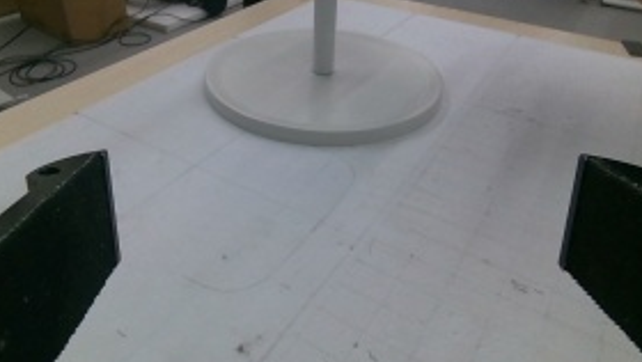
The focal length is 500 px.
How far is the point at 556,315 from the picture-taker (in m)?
0.262

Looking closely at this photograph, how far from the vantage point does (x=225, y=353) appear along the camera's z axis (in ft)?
0.755

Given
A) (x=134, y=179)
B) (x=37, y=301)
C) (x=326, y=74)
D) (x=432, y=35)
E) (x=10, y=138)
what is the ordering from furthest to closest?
(x=432, y=35)
(x=326, y=74)
(x=10, y=138)
(x=134, y=179)
(x=37, y=301)

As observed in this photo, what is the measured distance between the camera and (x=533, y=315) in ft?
0.855

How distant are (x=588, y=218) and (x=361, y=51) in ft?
1.395

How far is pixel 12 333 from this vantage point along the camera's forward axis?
2.57 inches

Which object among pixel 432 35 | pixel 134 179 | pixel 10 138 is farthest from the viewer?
pixel 432 35

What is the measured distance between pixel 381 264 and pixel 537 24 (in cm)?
304.9

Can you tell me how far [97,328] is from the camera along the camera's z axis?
23.4 cm

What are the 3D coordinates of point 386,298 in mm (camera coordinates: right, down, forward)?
(33, 60, 263)

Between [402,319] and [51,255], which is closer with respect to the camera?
[51,255]

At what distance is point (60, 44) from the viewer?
2.174 metres

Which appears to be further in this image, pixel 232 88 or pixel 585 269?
pixel 232 88

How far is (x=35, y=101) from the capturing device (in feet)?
1.376

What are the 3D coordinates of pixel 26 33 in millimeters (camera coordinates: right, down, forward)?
(-1426, -714, 2269)

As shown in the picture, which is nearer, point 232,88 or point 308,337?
point 308,337

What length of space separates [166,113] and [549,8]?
10.962ft

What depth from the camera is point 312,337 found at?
0.788ft

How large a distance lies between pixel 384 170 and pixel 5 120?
0.306 meters

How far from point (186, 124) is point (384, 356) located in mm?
241

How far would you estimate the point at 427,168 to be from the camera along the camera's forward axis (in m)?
0.360

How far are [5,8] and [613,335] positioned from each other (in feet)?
9.551

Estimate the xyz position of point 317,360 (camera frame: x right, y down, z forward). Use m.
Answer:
(-0.002, 0.081, 0.231)
